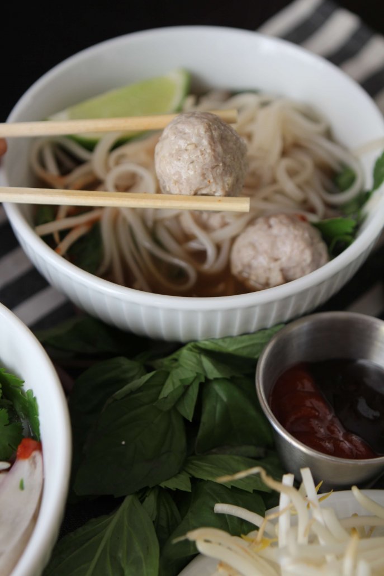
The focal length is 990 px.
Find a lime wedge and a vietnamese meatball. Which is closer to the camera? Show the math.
Lime wedge: at (131, 102), depth ≈ 41.7 cm
Vietnamese meatball: at (276, 250), depth ≈ 35.9 cm
Compare the depths: 35.9 < 41.7
Answer: vietnamese meatball
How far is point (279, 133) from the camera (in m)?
0.412
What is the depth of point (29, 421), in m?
0.319
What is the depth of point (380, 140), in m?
0.386
